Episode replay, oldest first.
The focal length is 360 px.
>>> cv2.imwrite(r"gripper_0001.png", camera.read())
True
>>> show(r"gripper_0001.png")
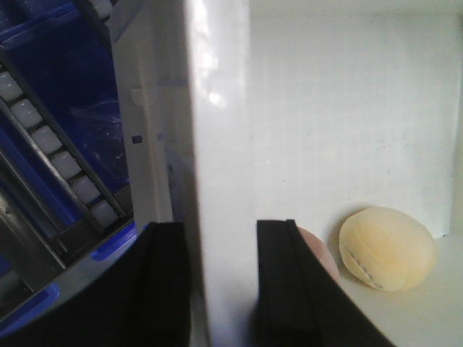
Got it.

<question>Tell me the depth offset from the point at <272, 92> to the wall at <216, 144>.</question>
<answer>about -23.8 centimeters</answer>
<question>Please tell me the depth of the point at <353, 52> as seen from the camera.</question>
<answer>about 34.1 centimeters</answer>
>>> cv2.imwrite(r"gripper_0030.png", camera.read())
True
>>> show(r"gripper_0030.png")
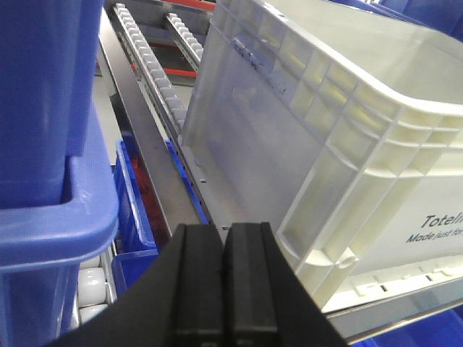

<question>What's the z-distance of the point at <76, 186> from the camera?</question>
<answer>about 18.0 centimeters</answer>
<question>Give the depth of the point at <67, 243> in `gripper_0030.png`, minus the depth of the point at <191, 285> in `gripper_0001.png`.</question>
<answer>7.5 centimeters</answer>
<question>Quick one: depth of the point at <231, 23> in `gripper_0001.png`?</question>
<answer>about 7.8 centimeters</answer>
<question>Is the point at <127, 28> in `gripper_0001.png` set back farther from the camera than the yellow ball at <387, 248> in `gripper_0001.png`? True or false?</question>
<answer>false</answer>
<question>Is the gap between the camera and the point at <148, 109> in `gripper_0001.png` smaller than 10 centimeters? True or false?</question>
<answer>false</answer>
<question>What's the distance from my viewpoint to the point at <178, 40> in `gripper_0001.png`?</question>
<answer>about 8.6 centimeters</answer>
